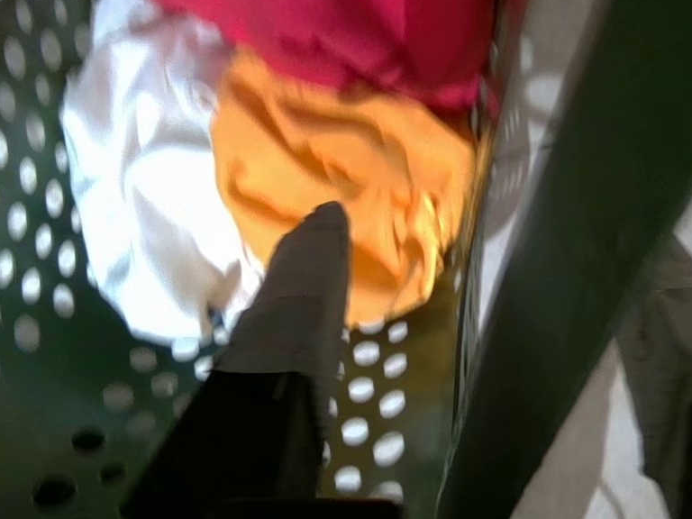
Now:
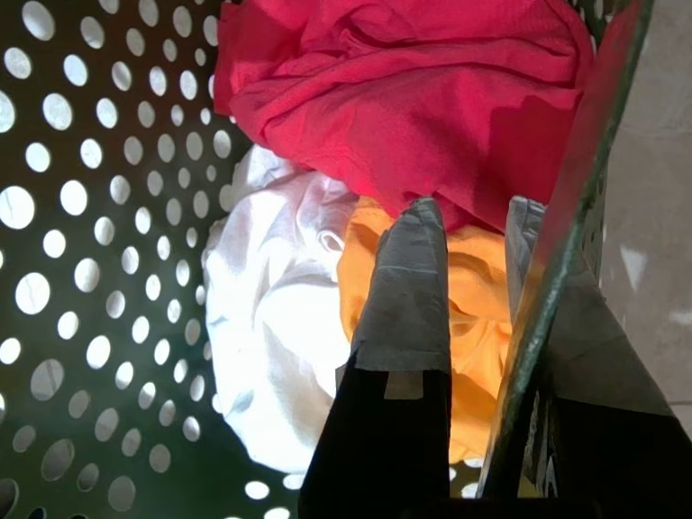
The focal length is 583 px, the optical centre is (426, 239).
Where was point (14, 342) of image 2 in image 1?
out of view
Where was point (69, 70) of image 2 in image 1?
out of view
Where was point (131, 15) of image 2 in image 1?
out of view
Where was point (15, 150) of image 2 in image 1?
out of view
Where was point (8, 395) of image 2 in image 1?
out of view
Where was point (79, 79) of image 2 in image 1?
out of view
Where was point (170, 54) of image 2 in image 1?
out of view
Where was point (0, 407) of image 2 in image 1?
out of view
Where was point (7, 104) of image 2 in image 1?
out of view
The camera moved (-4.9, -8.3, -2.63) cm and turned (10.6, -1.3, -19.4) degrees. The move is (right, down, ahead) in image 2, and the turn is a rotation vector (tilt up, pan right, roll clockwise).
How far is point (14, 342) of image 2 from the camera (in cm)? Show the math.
In image 1: out of view, so can't triangulate
Depth by eye ≈ 19.4 cm
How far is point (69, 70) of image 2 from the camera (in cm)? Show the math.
In image 1: out of view, so can't triangulate
Depth by eye ≈ 20.3 cm
